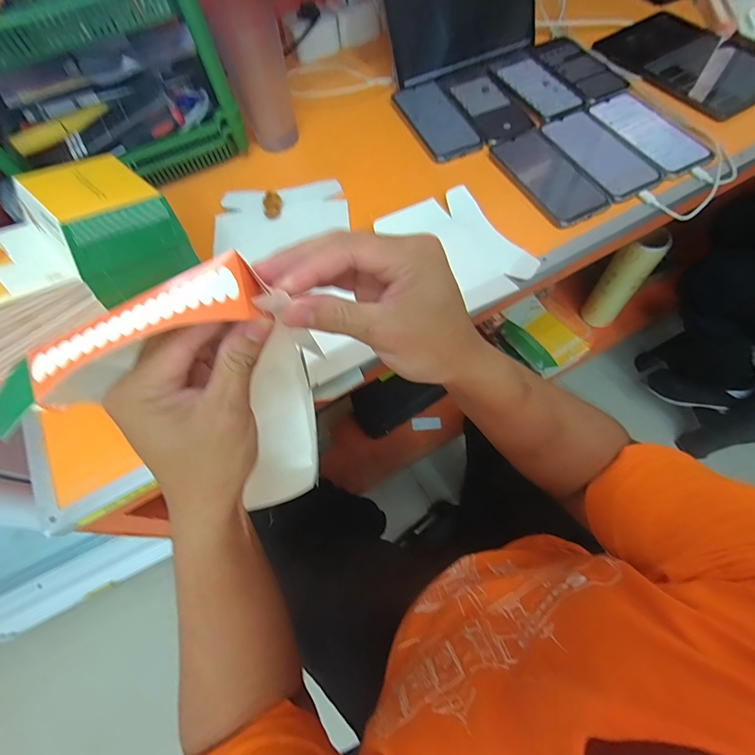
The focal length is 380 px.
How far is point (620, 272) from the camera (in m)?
1.000
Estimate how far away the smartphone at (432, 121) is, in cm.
56.7
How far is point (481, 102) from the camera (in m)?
0.570
